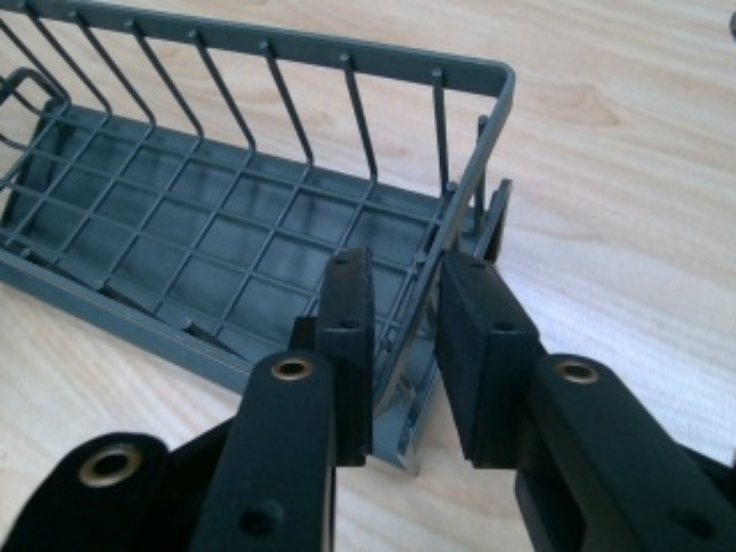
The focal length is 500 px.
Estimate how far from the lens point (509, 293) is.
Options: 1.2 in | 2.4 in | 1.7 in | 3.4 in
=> 3.4 in
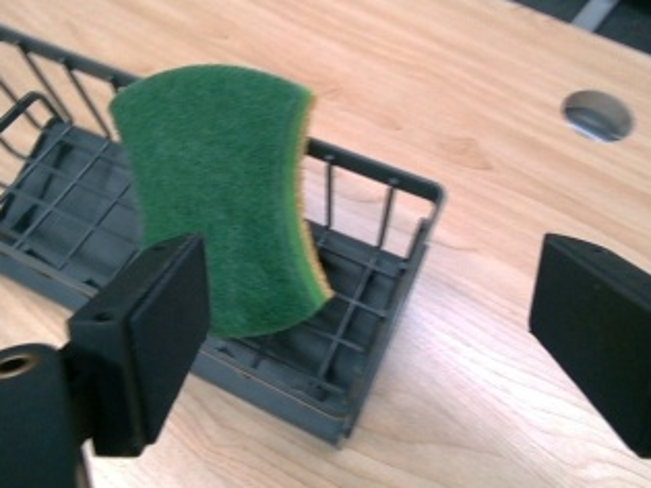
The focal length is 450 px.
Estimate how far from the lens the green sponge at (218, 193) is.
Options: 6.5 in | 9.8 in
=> 6.5 in
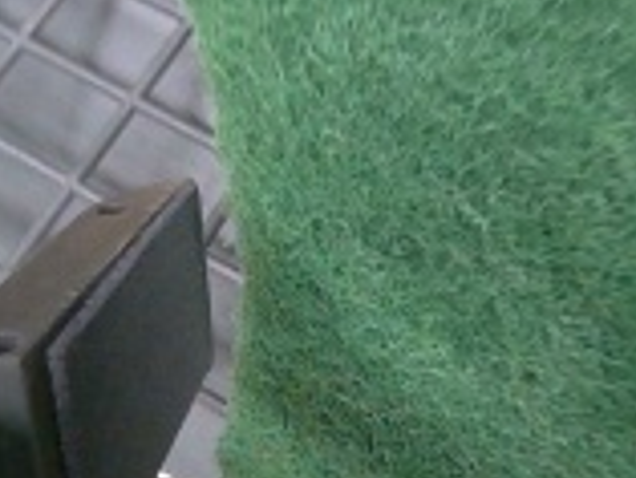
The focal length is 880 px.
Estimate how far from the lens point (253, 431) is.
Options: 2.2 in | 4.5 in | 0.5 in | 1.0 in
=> 4.5 in
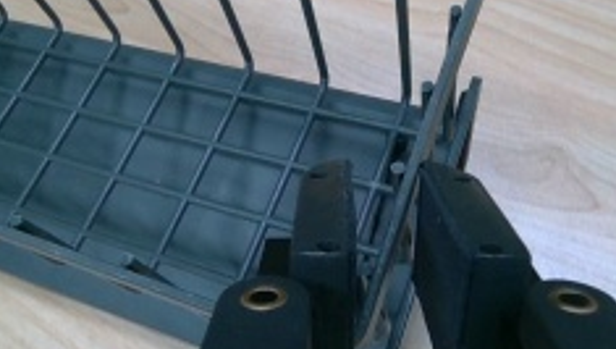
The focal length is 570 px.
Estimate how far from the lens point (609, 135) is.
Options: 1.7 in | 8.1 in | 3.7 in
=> 8.1 in
